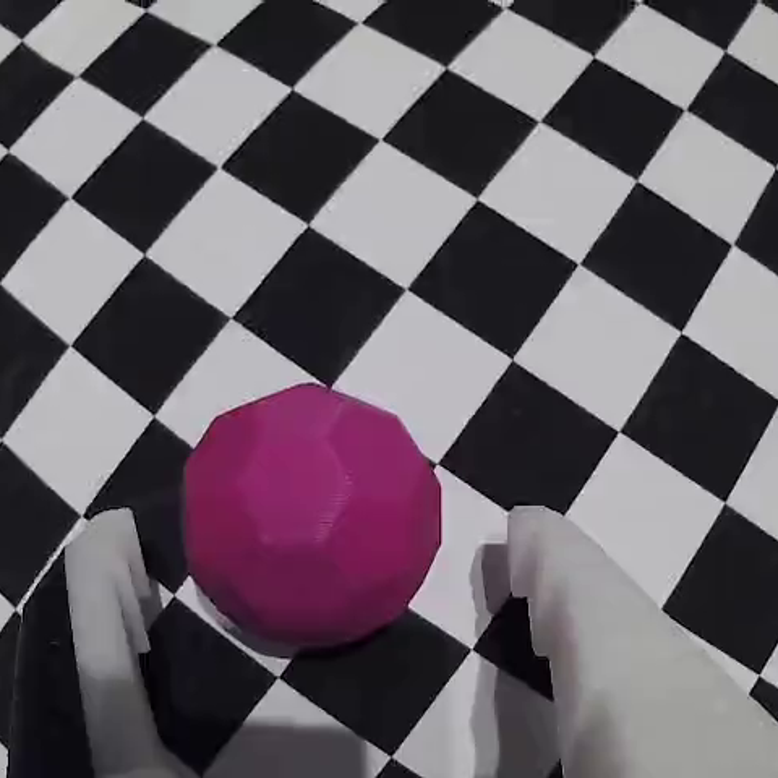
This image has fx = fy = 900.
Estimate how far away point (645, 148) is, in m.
0.151
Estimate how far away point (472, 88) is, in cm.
15.3
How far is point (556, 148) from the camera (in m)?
0.150
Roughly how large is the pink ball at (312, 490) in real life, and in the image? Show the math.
True span ≈ 3.2 cm
Edges: (312, 384), (312, 645)
Span in the image = 645 − 384 = 261 px
